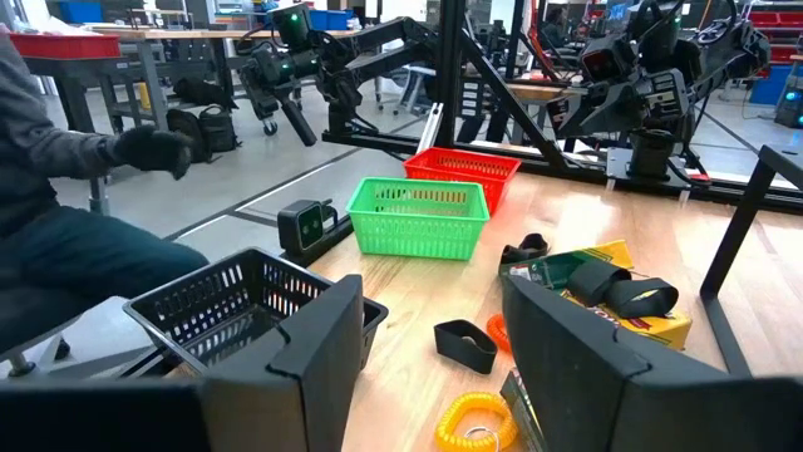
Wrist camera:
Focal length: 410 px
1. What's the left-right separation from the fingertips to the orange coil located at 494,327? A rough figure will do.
7 cm right.
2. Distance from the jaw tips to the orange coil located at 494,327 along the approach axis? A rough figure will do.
Roughly 21 cm.
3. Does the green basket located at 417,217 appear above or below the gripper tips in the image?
Above.
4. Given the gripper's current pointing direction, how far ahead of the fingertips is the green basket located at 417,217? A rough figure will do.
Roughly 31 cm.
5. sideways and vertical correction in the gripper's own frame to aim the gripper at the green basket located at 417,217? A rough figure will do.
1 cm right / 9 cm down.
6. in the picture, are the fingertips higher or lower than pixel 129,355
Higher.
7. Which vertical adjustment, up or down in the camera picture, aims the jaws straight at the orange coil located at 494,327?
Down.
